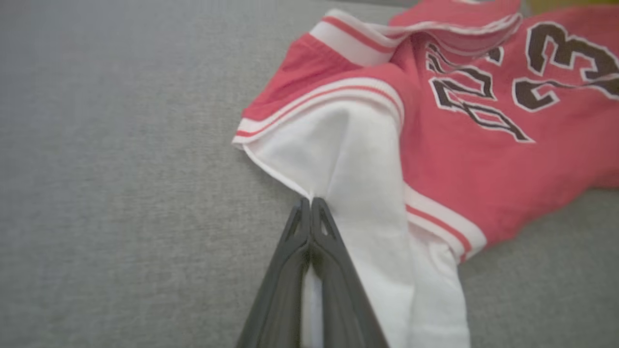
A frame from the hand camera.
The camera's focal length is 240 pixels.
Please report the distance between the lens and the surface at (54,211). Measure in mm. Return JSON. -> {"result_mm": 95}
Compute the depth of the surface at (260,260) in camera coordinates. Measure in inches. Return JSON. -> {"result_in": 3.7}
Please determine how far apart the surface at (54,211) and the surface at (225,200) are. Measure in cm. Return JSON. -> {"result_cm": 7.1}
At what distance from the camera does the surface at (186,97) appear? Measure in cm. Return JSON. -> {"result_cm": 13.7}
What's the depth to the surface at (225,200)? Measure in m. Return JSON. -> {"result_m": 0.105}
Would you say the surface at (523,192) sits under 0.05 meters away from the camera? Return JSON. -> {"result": false}
